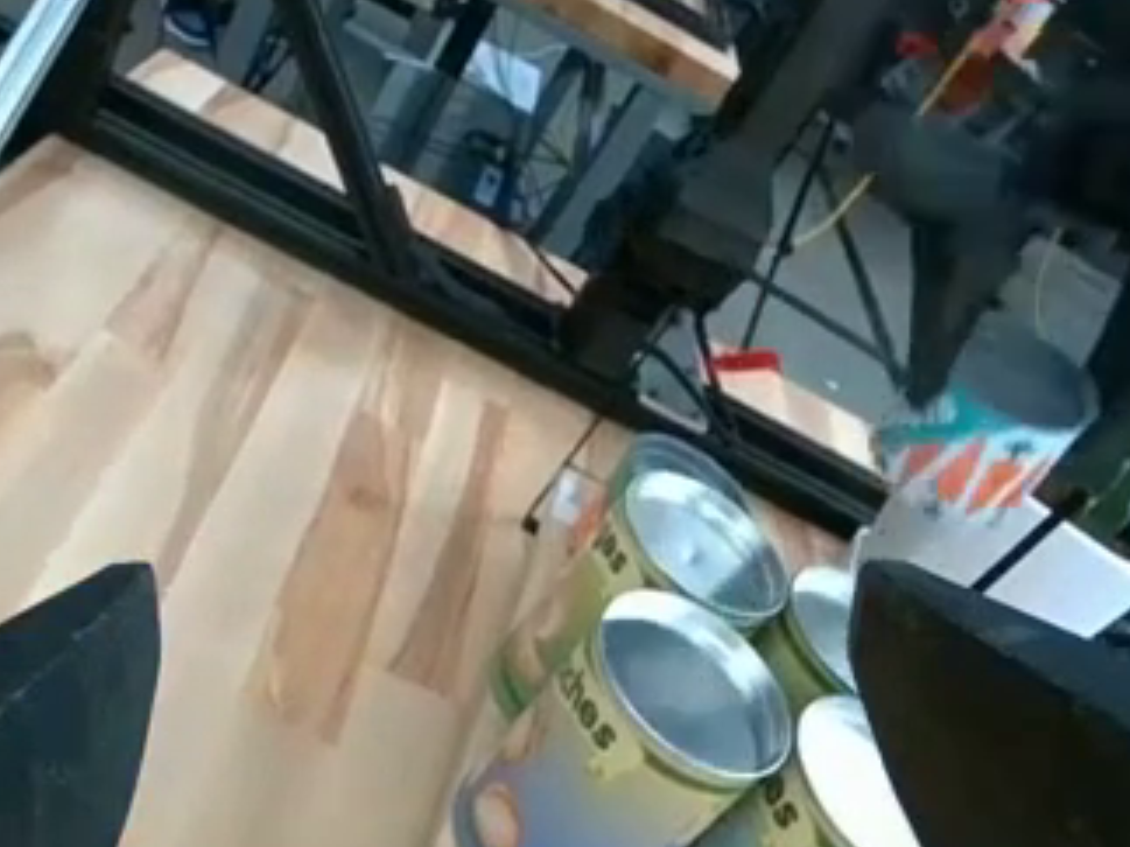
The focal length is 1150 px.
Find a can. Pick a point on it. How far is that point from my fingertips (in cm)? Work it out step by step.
Where the fingertips would meet: pixel (535, 629), depth ≈ 10.9 cm
Can: pixel (648, 736), depth ≈ 32.2 cm
Ahead = object depth − fingertip depth = 32.2 − 10.9 = 21.3 cm
Right of the fingertips ≈ 5.3 cm
Down from the fingertips ≈ 6.7 cm
Distance = √(ahead² + right² + down²) = √(21.3² + 5.3² + 6.7²) = 22.9 cm
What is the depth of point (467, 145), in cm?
276.1
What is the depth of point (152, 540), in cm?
47.2
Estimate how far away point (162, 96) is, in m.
0.761
